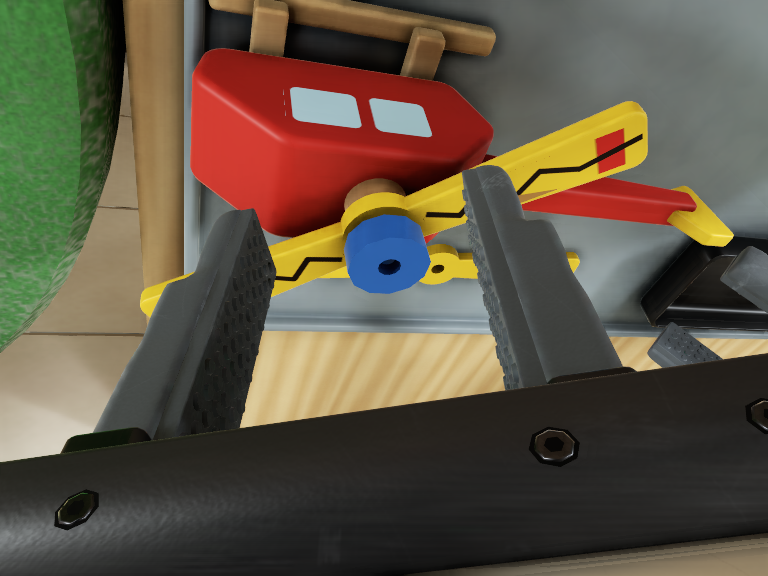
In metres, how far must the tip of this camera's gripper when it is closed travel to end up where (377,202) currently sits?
0.076

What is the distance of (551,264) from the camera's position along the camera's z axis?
105 millimetres

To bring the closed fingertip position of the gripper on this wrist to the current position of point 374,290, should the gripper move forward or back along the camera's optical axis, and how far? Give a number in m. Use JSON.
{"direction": "forward", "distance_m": 0.084}

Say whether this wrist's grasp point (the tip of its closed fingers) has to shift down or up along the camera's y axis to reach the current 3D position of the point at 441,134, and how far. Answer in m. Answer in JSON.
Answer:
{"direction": "up", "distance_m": 0.047}

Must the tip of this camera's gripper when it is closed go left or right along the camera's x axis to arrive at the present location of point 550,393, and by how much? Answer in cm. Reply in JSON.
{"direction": "right", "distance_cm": 2.3}

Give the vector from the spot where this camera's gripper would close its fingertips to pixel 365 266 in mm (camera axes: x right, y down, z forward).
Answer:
(-2, 8, 72)

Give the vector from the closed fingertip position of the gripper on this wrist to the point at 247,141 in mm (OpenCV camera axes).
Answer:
(-48, -40, 80)

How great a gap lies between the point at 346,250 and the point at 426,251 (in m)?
0.031

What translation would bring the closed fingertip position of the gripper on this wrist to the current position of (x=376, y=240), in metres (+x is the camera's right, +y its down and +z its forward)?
(0.002, -0.001, 0.063)

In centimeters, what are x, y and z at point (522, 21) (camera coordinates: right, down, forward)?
(6.6, -12.7, 28.6)

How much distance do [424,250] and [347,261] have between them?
2.9 cm

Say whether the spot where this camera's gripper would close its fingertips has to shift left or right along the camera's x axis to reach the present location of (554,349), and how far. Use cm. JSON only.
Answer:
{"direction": "right", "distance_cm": 3.0}

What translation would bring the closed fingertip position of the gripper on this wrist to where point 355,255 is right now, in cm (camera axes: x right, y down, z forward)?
(-0.5, 0.5, 6.7)

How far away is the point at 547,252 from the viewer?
10.8 cm

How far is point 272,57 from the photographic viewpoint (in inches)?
9.98

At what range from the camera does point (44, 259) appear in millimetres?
326

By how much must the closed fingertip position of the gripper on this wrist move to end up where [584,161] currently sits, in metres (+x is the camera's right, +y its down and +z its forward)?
(0.080, -0.031, 0.071)

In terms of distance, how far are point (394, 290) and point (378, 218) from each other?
3.2 centimetres

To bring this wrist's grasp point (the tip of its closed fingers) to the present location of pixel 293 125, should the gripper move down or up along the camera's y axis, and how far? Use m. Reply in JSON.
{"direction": "up", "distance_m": 0.045}

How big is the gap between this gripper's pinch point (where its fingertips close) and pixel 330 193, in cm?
9.4
